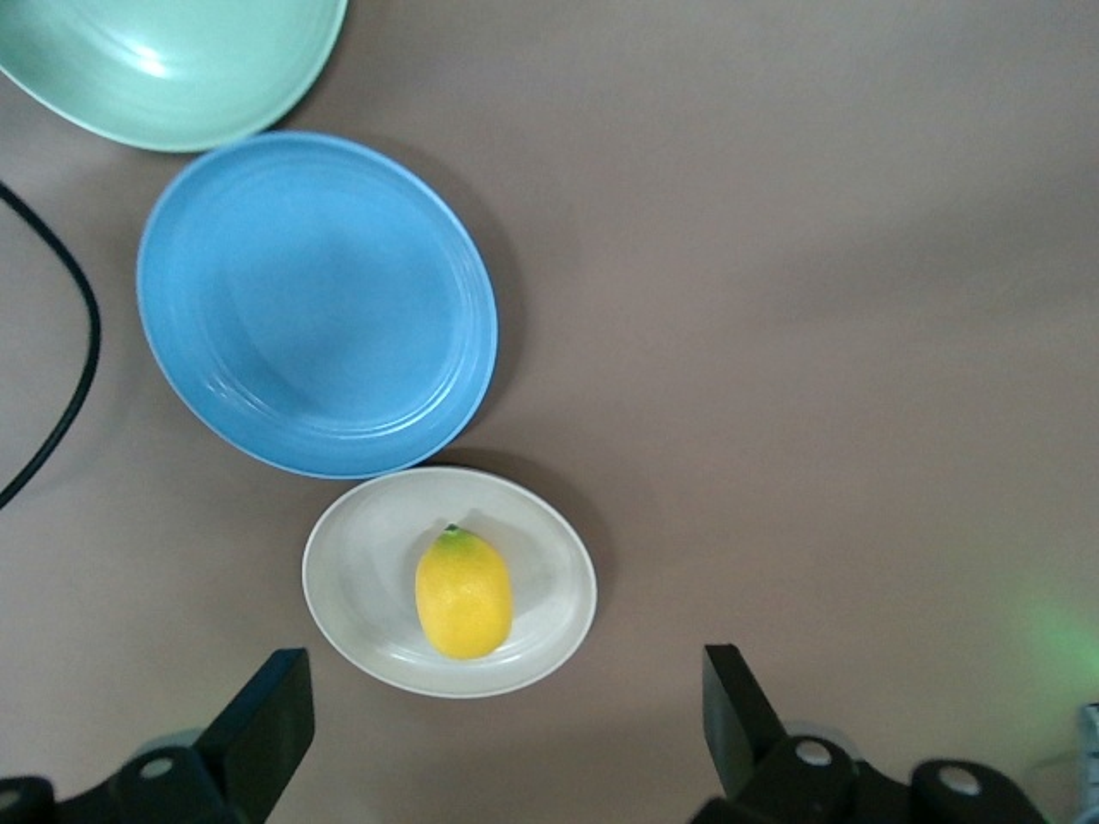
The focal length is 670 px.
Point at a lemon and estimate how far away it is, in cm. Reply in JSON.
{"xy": [464, 584], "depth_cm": 40.2}
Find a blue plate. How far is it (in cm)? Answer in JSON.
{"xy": [318, 308], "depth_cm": 37.9}
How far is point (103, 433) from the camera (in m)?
0.427
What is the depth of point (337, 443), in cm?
41.0
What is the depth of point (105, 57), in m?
0.324
